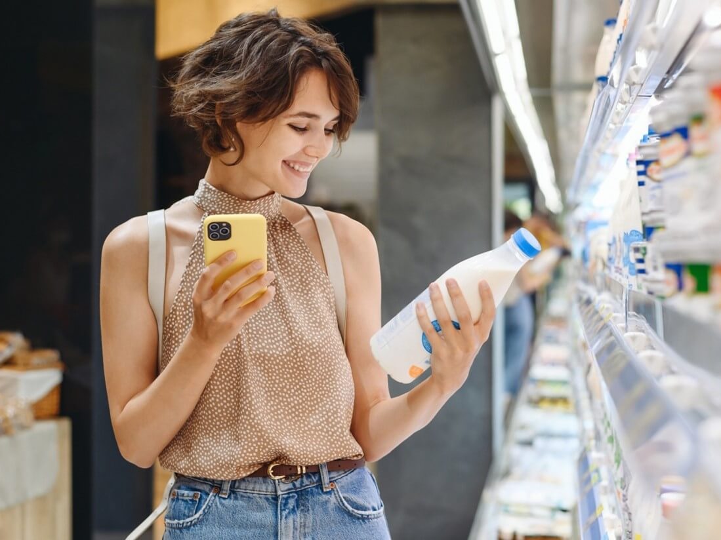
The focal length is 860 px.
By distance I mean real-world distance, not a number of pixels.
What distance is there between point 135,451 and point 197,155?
154 inches

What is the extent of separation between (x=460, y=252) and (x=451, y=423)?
0.82m

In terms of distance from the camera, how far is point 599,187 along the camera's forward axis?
2209 millimetres

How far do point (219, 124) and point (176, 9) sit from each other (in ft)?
11.7

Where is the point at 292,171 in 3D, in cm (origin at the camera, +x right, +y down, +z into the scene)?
(-10, -15, 133)

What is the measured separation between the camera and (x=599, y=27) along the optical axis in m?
3.03

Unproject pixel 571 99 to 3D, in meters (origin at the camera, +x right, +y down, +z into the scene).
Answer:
(1.18, -0.95, 4.83)

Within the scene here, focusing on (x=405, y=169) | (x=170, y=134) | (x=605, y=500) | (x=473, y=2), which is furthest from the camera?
(x=170, y=134)

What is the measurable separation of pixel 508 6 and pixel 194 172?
121 inches

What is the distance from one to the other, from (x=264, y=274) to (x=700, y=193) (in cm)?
73

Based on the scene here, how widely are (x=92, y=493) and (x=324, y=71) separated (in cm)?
259

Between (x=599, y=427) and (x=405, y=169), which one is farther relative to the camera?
(x=405, y=169)

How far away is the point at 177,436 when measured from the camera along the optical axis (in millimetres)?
1290

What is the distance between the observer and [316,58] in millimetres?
1305

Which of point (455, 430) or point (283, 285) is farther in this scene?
point (455, 430)

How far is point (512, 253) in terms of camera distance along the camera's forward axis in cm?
128

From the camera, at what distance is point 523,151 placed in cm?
769

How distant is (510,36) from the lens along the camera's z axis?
264 centimetres

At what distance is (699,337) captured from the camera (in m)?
0.63

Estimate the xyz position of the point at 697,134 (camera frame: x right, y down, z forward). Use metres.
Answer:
(0.23, -0.09, 0.59)

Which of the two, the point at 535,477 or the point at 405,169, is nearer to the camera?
the point at 535,477

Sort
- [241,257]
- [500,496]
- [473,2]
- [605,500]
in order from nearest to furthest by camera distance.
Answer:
[241,257] < [605,500] < [473,2] < [500,496]

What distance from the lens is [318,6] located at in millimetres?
4507
